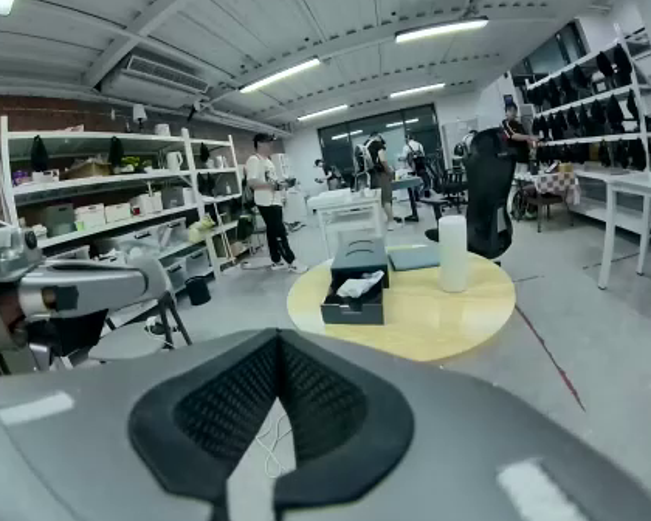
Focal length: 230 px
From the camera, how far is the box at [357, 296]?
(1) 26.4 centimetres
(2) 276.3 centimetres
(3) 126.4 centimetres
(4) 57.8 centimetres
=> (4) 57.8 centimetres
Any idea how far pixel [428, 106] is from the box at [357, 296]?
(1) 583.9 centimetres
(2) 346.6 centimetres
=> (1) 583.9 centimetres
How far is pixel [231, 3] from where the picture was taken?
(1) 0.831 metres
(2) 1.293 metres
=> (2) 1.293 metres
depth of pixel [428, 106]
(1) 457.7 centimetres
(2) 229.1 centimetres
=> (1) 457.7 centimetres
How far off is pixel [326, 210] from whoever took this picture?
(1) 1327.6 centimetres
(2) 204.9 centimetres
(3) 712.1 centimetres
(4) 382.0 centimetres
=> (2) 204.9 centimetres
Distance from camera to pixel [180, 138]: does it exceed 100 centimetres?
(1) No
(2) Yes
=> (2) Yes
